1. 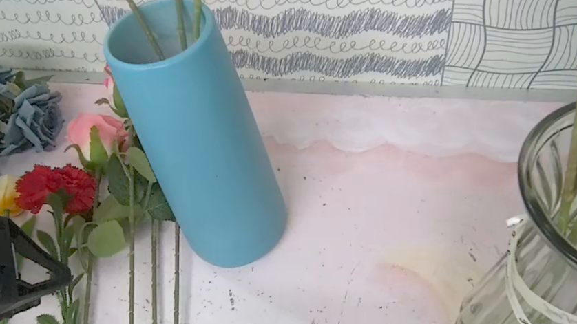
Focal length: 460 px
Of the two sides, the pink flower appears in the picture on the left.
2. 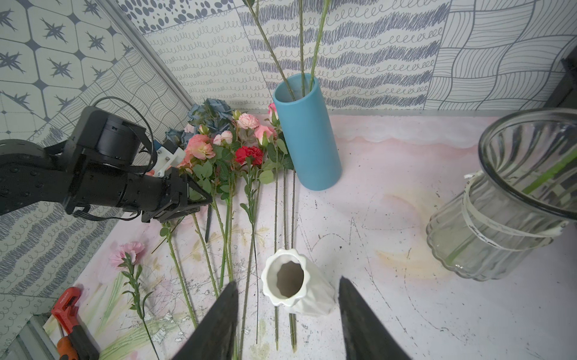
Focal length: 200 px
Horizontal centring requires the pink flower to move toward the right.
